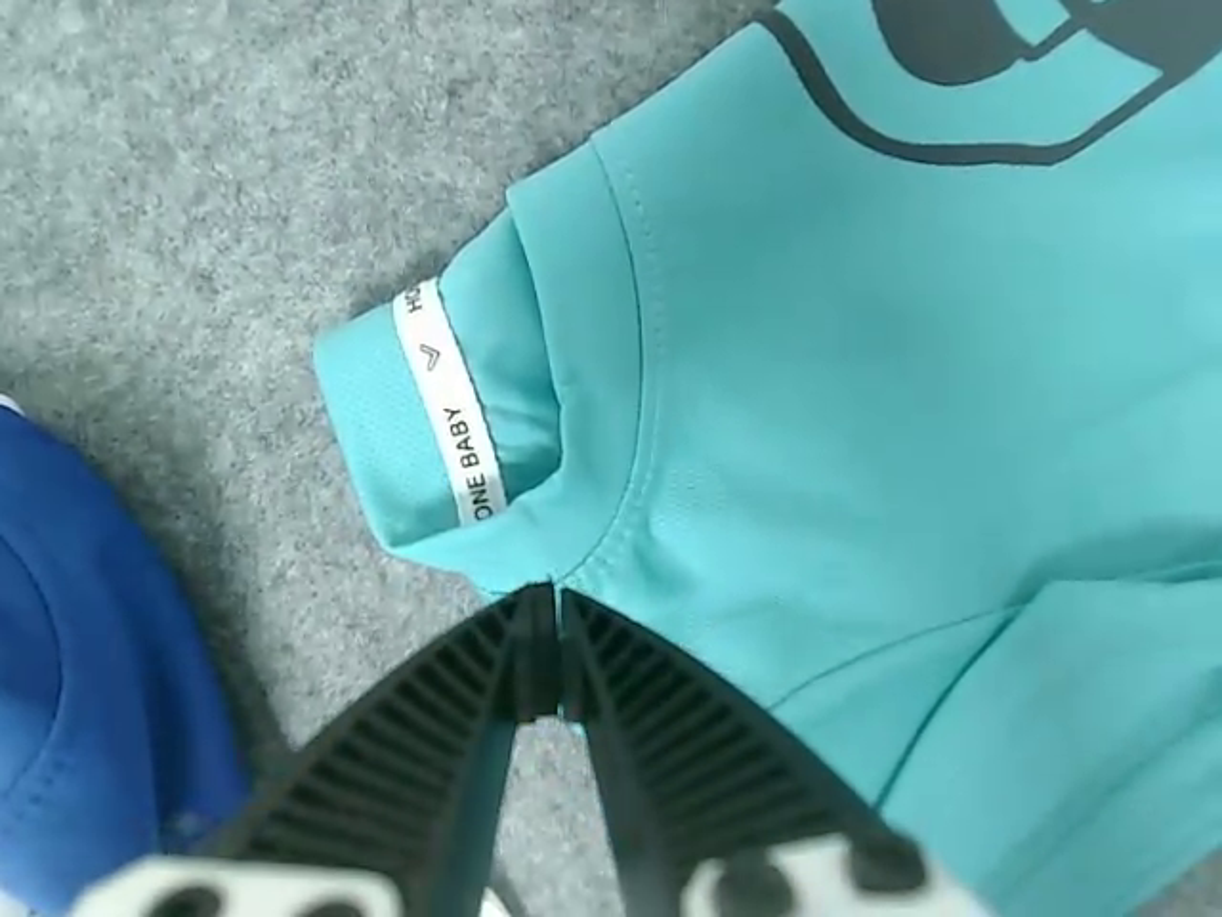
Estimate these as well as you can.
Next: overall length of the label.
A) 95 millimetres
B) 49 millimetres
B
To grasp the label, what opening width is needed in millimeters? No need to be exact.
10 millimetres
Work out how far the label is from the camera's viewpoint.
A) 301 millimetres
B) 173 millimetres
B
